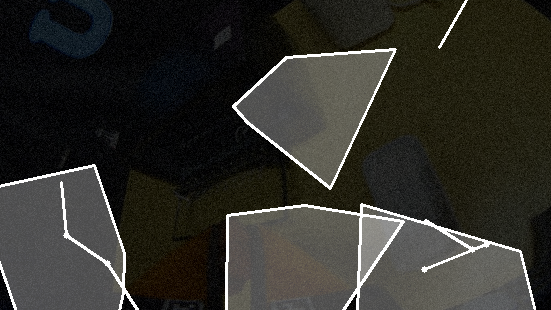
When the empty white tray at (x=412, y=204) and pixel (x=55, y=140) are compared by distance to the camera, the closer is the empty white tray at (x=412, y=204).
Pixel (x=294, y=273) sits 9.6 cm from the camera.
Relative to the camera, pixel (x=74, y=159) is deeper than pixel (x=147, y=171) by 46.3 cm.
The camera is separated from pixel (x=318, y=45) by 47.0 cm.
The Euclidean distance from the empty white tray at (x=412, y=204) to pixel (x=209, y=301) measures 26.3 cm.
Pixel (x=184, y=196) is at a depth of 51.2 cm.
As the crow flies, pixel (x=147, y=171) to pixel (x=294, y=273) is 43.6 cm.
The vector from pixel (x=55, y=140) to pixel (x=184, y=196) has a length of 85.1 cm.
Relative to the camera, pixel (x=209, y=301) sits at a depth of 7.4 cm.
